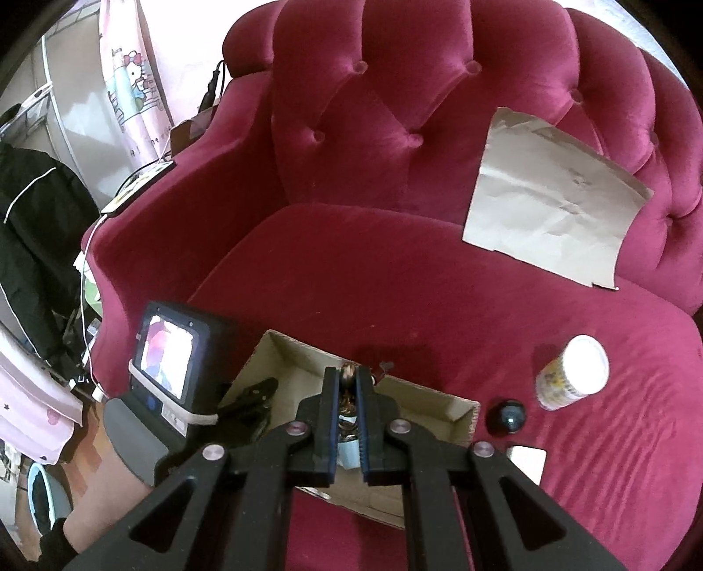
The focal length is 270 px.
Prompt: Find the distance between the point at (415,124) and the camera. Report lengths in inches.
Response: roughly 14.0 in

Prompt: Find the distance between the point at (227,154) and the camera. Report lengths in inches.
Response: roughly 15.5 in

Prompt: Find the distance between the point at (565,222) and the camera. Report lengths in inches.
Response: roughly 12.5 in

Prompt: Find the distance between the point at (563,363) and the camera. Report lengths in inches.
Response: roughly 7.4 in

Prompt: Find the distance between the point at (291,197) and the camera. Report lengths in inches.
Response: roughly 21.7 in

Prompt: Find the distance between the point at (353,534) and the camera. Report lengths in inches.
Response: roughly 7.5 in

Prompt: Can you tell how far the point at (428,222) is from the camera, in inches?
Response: roughly 17.1 in

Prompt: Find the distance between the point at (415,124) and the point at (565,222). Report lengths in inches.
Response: roughly 11.5 in

